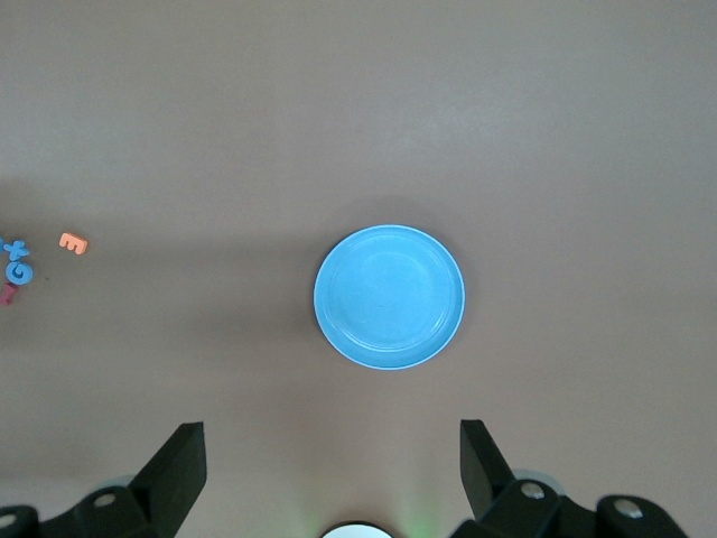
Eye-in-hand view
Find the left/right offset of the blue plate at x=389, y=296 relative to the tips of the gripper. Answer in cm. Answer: Right: 5.3 cm
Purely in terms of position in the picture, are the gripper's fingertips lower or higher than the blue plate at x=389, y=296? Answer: Lower
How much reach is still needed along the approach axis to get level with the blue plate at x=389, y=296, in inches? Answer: 16.6 in
